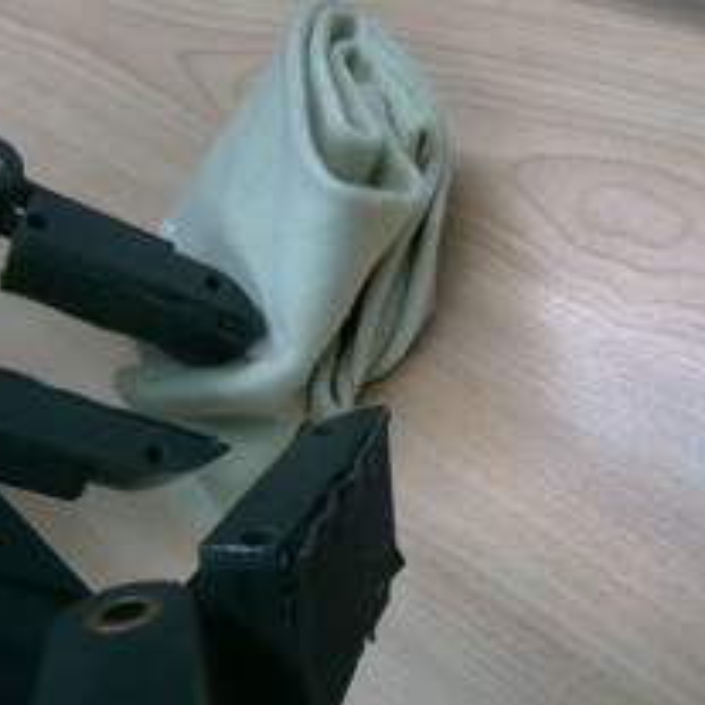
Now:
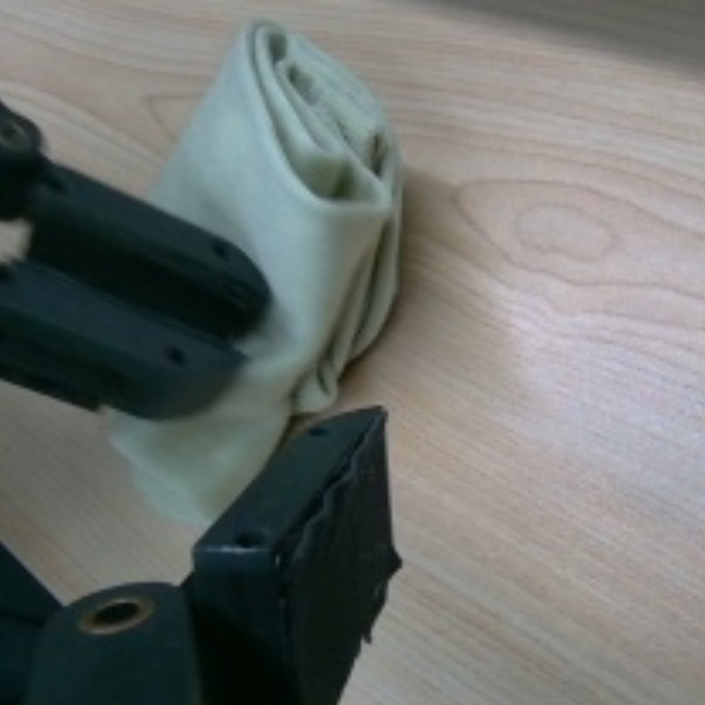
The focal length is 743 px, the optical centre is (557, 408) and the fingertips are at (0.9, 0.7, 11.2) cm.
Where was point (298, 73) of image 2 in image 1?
[357, 56]
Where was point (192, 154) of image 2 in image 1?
[235, 131]
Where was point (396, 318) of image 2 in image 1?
[447, 300]
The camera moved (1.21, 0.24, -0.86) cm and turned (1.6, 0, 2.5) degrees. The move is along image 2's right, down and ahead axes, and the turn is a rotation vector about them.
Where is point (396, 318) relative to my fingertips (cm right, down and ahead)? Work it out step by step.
Same point in image 1: (447, 300)
Lens distortion: small
With the camera's turn undone = (447, 300) rotated by (-1.6, 0, -2.5) degrees = (443, 326)
Shift in x = 443 − 396 = 47 px
Pixels from centre = 443 − 557 = -114 px
Depth = (focal length × move right − pixels from centre × move ahead) / shift = (743 × 1.21 − (-114) × (-0.86)) / 47 = (899.03 − 98.04) / 47 = 800.99 / 47 = 17.0 cm
Right of the camera = (x − centre x) × depth / focal length = (396 − 557) × 17.0 / 743 = -3.7 cm
Down from the camera = (y − centre y) × depth / focal length = (318 − 408) × 17.0 / 743 = -2.1 cm
From the fingertips = (right, down, depth) − fingertips = (-3.7, -2.1, 17.0) − (0.9, 0.7, 11.2) = (-4.6, -2.8, 5.8) cm
Between the fingers? no
